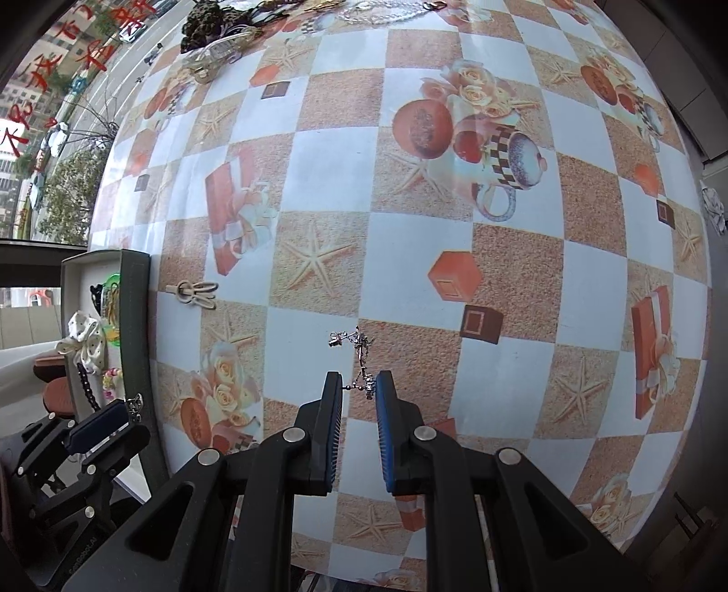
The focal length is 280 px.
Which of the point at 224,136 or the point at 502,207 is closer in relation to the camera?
the point at 502,207

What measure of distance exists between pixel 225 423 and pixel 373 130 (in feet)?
0.831

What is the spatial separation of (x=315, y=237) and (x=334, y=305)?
0.151ft

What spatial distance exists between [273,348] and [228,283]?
6.1 centimetres

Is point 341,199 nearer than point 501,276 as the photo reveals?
No

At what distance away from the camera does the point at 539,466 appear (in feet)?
0.482

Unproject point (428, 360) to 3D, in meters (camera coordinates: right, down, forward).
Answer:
(0.044, 0.030, 0.165)

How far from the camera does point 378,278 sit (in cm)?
17.0

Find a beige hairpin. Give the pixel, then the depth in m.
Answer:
(194, 294), 0.199 m

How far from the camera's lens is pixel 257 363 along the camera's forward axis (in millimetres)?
192

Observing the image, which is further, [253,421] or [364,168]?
[253,421]

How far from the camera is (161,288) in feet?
0.698

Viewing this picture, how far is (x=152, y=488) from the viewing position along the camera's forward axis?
0.642 ft

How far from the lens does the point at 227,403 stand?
0.200m

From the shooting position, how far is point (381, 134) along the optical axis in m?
0.165

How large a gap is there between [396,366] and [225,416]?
0.146 m

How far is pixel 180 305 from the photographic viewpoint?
8.16 inches

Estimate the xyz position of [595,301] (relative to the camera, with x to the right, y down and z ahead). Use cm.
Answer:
(15.9, -0.6, 13.6)

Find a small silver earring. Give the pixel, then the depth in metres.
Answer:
(362, 353), 0.173 metres
